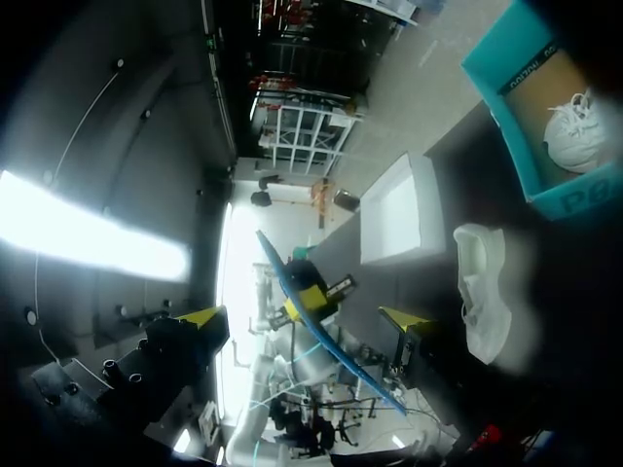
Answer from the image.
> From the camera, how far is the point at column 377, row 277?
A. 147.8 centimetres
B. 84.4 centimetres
B.
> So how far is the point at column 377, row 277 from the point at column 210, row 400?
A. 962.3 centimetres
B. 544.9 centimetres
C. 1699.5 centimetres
B.
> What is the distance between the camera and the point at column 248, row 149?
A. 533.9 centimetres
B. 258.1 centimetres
A.
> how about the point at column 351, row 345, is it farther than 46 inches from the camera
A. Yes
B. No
A.
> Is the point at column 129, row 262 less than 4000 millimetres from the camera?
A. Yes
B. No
A.
